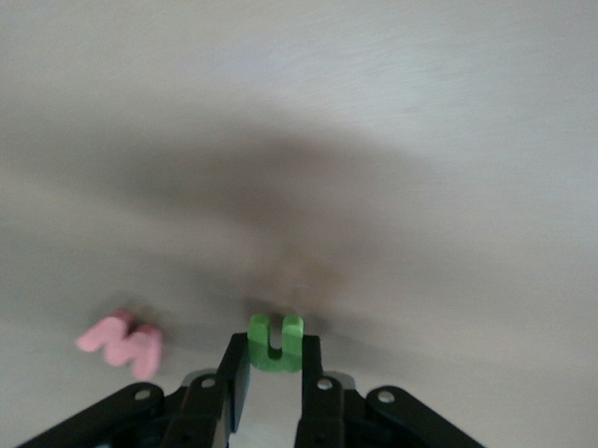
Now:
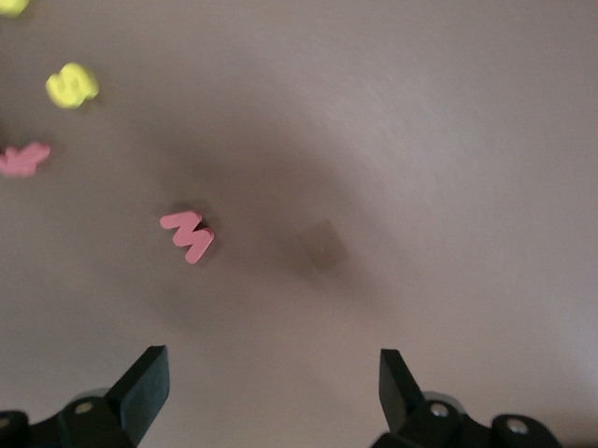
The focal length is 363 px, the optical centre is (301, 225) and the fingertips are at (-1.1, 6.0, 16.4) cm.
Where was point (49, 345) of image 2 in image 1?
out of view
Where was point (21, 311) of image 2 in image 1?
out of view
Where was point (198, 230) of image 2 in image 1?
[131, 335]
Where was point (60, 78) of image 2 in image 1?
out of view
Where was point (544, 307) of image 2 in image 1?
out of view
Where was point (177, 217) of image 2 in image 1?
[96, 331]
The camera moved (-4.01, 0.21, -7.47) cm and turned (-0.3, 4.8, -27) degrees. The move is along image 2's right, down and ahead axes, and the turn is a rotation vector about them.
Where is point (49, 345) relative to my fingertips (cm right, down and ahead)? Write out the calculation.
In image 1: out of view, so can't triangulate
Estimated depth ≈ 26.8 cm
Right of the camera ≈ -18.8 cm
Down from the camera ≈ 9.0 cm
Offset = (right, down, depth) − fingertips = (-18.8, 9.0, 26.8) − (-1.1, 6.0, 16.4) = (-17.7, 3.0, 10.4) cm
Between the fingers? no
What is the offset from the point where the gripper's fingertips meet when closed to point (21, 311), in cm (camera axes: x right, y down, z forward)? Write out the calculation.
In image 1: out of view, so can't triangulate
Estimated depth ≈ 26.3 cm
Right of the camera ≈ -20.6 cm
Down from the camera ≈ 6.3 cm
Offset = (right, down, depth) − fingertips = (-20.6, 6.3, 26.3) − (-1.1, 6.0, 16.4) = (-19.5, 0.3, 9.9) cm
Between the fingers? no
